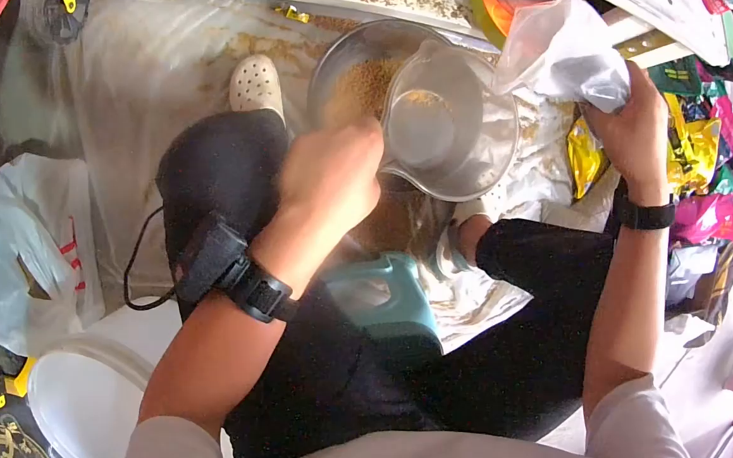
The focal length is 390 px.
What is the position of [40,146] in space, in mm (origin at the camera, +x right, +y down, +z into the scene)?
(-781, -176, 669)

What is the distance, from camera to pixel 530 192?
34.17 inches

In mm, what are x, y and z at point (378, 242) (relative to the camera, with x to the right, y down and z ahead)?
(26, 29, 828)

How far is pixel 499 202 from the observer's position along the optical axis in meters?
0.831

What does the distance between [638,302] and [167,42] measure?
0.943 m

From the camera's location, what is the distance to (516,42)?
12.17 inches

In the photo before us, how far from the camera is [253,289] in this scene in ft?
0.939

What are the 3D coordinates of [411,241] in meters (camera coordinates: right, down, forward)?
(0.097, 0.028, 0.845)

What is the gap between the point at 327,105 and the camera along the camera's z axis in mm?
746

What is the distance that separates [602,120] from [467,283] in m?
0.595

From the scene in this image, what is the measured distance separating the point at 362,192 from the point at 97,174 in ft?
2.344

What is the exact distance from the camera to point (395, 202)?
2.720 ft

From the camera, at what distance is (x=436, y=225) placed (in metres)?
0.850

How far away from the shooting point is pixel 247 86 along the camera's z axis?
70.1cm

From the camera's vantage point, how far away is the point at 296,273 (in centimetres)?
30.2
